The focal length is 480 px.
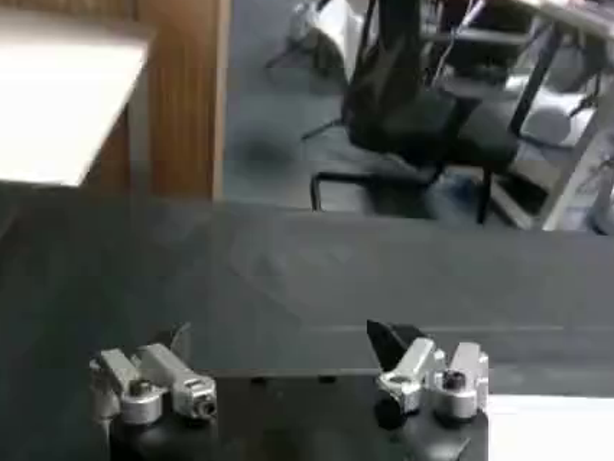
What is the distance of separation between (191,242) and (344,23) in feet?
10.324

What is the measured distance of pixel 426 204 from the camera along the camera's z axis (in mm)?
2152

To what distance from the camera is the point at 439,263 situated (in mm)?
426

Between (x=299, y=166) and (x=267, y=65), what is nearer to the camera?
(x=299, y=166)

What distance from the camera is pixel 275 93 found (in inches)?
117.06

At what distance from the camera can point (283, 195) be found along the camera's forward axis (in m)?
2.041

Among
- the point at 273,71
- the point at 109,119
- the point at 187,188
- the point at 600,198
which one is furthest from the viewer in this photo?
the point at 273,71

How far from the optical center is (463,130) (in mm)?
1494

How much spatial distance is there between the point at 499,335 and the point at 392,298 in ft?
0.264

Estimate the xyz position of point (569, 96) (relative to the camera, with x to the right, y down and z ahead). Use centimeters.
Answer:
(143.6, -74.1, 274.8)

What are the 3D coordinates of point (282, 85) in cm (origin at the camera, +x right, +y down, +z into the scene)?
(-16.5, -94.1, 308.2)

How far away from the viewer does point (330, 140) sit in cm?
251.9

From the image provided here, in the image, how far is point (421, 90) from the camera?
55.37 inches

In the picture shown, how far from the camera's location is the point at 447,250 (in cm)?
44.3

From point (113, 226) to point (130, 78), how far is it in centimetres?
38.6

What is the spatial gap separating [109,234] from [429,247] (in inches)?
11.07

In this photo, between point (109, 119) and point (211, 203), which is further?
point (109, 119)

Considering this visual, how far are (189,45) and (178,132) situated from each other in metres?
0.198

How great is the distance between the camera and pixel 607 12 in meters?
1.682

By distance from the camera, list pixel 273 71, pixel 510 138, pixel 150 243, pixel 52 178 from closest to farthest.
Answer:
1. pixel 150 243
2. pixel 52 178
3. pixel 510 138
4. pixel 273 71

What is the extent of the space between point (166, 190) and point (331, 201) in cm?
106.5

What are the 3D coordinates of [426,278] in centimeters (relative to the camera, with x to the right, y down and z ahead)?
(9.8, 3.9, 40.9)

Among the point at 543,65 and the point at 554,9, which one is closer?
the point at 554,9
